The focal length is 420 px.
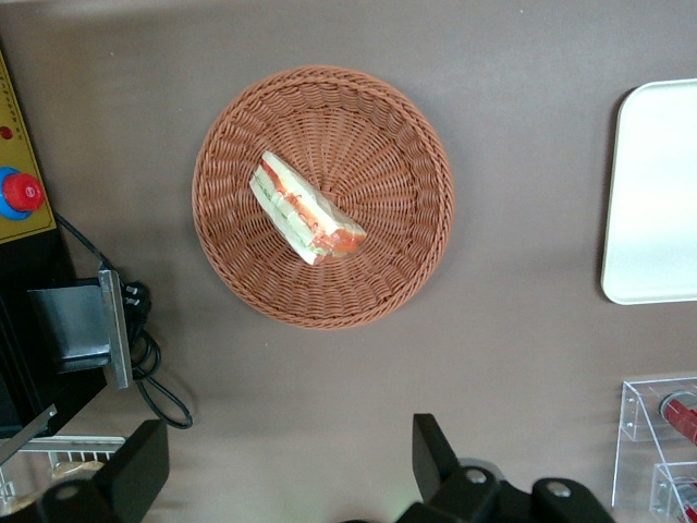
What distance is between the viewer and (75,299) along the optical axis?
508mm

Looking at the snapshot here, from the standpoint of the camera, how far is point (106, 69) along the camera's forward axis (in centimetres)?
49.1

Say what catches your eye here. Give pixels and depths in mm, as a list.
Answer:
- basket (376, 290): 525 mm

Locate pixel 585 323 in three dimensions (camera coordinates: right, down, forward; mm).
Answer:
(312, 75, 562)

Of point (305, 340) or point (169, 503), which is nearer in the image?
point (305, 340)

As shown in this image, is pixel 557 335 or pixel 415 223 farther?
pixel 557 335

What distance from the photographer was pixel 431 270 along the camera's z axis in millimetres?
490

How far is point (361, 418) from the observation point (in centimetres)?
61.8

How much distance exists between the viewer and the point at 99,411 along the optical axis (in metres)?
0.632

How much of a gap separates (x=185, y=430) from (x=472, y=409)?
42.7cm

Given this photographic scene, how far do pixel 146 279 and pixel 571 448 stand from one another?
65.2cm

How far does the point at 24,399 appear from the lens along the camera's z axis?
0.460 metres

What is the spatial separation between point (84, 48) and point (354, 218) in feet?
1.210

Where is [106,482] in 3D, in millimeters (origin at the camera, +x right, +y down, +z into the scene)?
(-64, 56, 109)

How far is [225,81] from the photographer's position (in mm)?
490

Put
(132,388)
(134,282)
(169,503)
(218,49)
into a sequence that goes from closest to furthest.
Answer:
1. (218,49)
2. (134,282)
3. (132,388)
4. (169,503)

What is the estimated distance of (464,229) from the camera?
53.1 cm

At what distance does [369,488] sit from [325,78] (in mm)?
584
